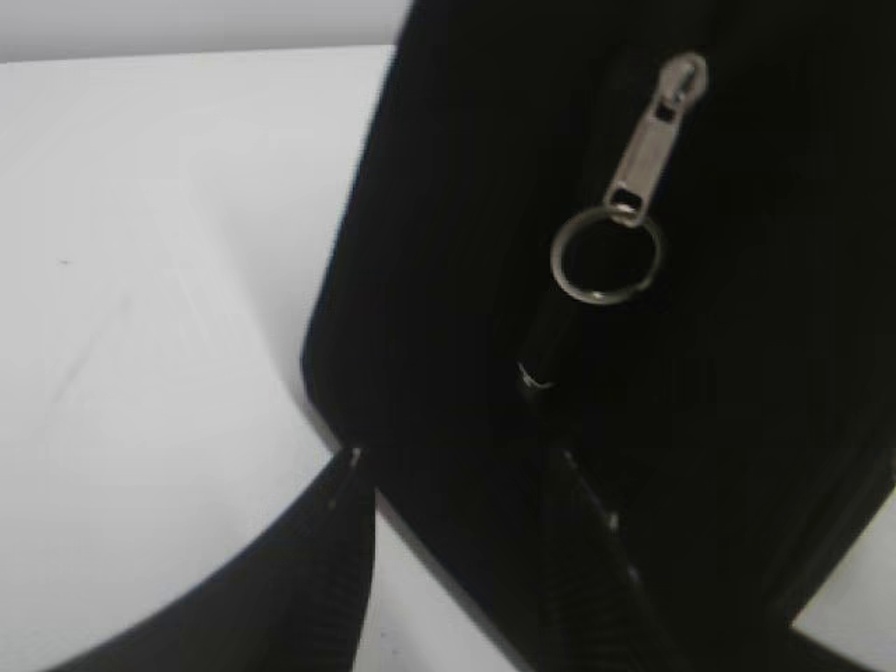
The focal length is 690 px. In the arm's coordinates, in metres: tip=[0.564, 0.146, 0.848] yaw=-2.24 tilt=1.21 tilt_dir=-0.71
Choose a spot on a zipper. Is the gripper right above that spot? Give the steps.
Zipper: pixel (647, 156)
Spot straight below the gripper: (423, 670)
Gap right in the image: about 0.032 m
Gap up in the image: about 0.052 m
Image right, in the arm's axes = (cos(yaw), sin(yaw)) = (cos(-2.24), sin(-2.24)) = (-0.620, -0.784)
Image up, in the arm's axes = (-sin(yaw), cos(yaw)) = (0.784, -0.620)
Move = gap right * image right + gap up * image up = 0.032 * (-0.620, -0.784) + 0.052 * (0.784, -0.620) = (0.021, -0.057) m
Target = tip + move = (0.564, 0.146) + (0.021, -0.057) = (0.585, 0.089) m
Length of the move = sqrt(0.021^2 + (-0.057)^2) = 0.061 m
Lined up (within 0.02 m)? 0.061 >= 0.02, so no
